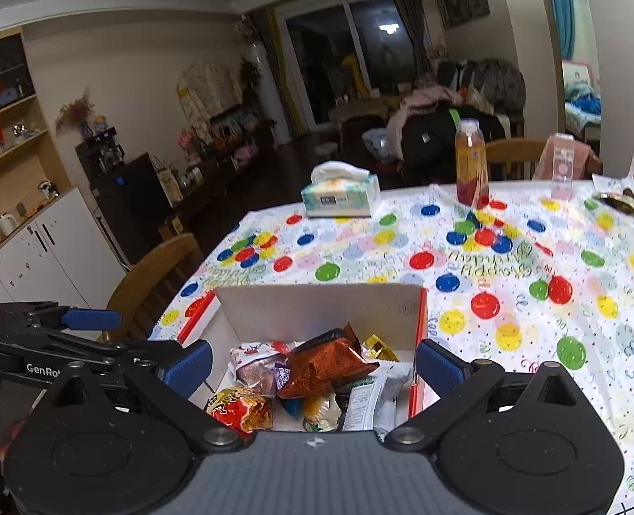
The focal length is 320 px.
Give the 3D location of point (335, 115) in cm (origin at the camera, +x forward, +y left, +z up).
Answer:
(351.6, -22.6, 169.0)

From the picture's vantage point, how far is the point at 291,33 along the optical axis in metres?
4.141

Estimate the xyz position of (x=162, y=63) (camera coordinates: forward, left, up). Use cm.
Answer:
(270.0, 168.1, 214.2)

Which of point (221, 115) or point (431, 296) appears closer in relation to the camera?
point (431, 296)

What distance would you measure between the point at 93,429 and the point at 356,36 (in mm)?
5284

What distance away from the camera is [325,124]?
4.908 metres

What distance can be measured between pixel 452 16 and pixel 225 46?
3.144 m

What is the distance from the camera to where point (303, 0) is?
376.0cm

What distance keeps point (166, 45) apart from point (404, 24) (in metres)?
3.323

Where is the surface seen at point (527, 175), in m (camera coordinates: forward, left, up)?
(0.873, -0.706, 0.281)

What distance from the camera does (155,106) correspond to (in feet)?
8.867

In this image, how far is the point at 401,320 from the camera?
355 millimetres

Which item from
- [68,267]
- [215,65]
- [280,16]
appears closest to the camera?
[68,267]

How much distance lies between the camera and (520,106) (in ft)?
5.349

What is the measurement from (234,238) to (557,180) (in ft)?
2.573

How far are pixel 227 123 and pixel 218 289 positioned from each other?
4.066m

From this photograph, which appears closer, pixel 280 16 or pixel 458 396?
pixel 458 396

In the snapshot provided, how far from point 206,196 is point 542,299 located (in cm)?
309.7

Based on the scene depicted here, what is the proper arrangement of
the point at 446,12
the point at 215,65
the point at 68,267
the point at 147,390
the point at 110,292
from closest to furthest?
the point at 147,390
the point at 68,267
the point at 110,292
the point at 446,12
the point at 215,65

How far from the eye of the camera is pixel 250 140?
4011mm

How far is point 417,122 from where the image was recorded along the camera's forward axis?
1.832 m

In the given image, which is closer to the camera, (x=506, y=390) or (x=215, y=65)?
(x=506, y=390)

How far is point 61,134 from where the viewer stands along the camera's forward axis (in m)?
1.711
